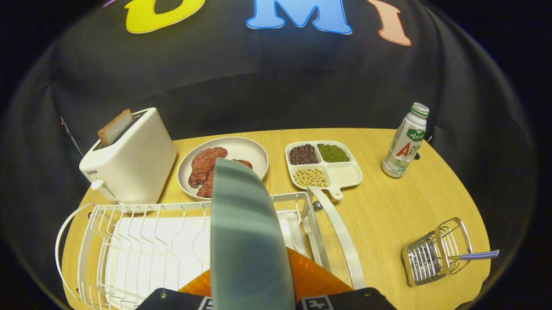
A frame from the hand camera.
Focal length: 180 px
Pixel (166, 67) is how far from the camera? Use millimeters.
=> about 424mm
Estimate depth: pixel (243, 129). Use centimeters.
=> about 62.3cm
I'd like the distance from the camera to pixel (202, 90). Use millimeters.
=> about 505mm
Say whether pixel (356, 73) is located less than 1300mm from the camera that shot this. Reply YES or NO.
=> YES
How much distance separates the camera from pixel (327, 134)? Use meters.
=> about 0.517m
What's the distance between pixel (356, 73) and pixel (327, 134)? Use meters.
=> about 0.321m
